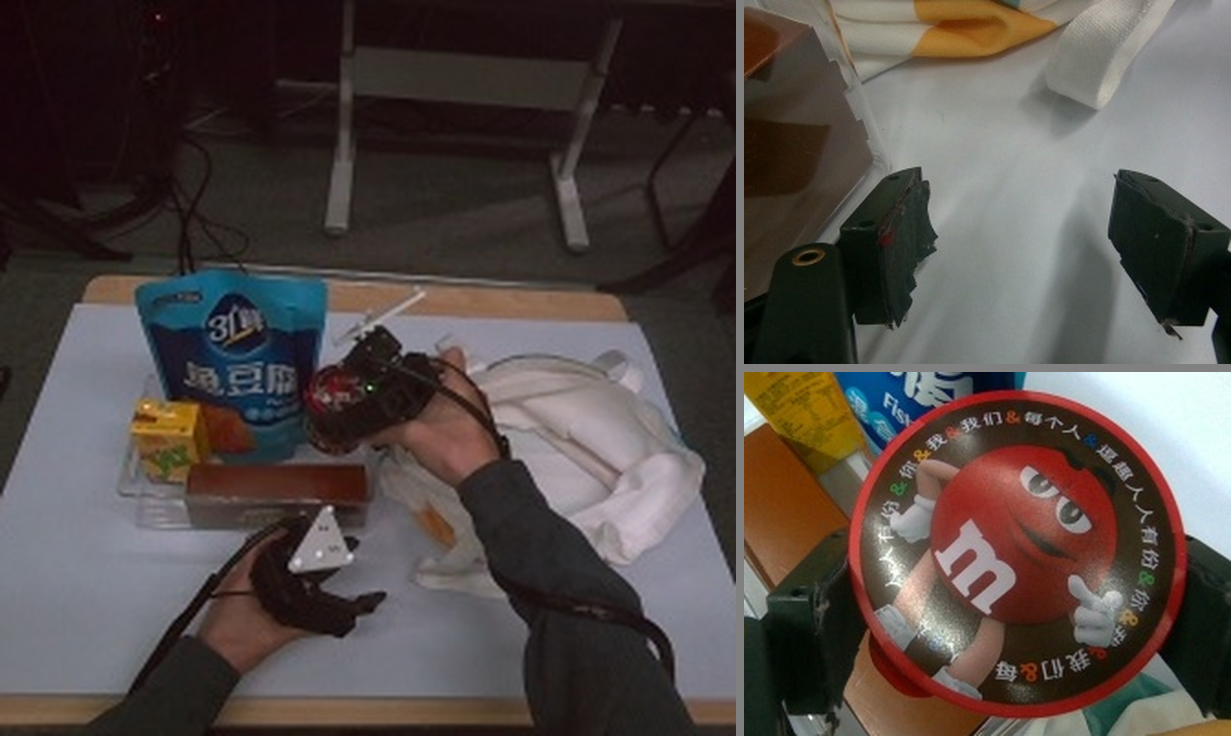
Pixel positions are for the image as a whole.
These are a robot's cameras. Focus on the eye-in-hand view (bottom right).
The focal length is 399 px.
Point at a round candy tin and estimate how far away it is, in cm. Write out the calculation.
Pixel: (1017, 554)
Edge pixels: (851, 554), (1186, 554)
Size in the image = 1186 - 851 = 335 px
Actual size: about 6.7 cm
Depth = focal length * actual size / size in the image = 399 * 6.7 / 335 = 8.0 cm
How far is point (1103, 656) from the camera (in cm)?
7.5
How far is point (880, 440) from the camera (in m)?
0.162
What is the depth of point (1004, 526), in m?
0.081
